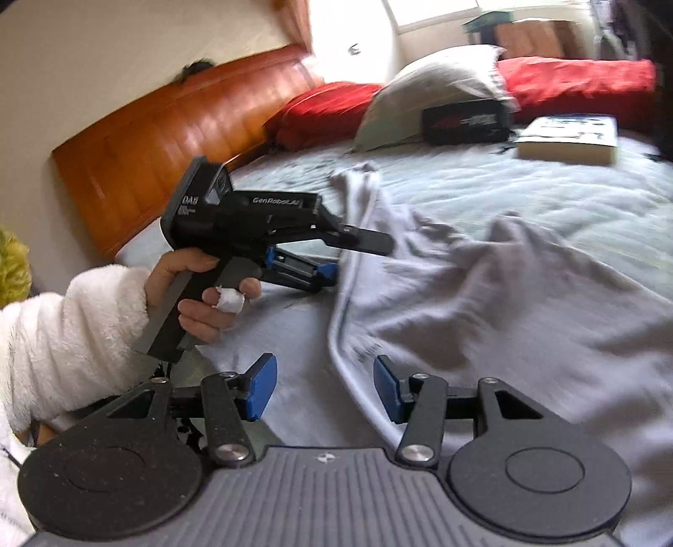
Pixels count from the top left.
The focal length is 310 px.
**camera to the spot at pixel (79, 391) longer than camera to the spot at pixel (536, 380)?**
Yes

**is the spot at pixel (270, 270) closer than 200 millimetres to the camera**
No

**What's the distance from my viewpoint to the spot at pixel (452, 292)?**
Roughly 232 millimetres

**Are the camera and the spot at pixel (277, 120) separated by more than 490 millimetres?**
Yes

